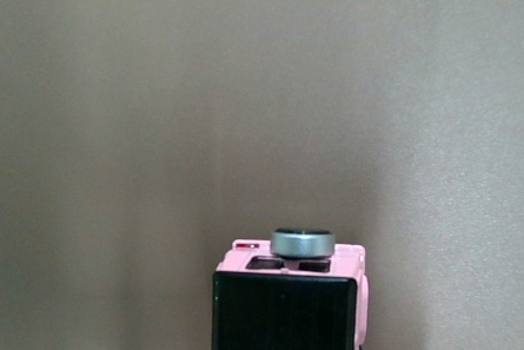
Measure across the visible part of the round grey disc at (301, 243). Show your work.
Real span ≈ 1.9 cm
Opposite edges: (271, 243), (333, 243)
Span in pixels = 333 − 271 = 62 px
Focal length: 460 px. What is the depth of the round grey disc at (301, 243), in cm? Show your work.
Distance from the camera = focal length × real span / span in pixels = 460 × 1.9 / 62 = 14.1 cm
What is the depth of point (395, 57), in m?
0.167
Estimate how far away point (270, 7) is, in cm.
17.0
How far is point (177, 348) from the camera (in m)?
0.187
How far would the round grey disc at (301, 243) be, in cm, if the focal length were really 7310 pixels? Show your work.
Distance from the camera = focal length × real span / span in pixels = 7310 × 1.9 / 62 = 224.0 cm
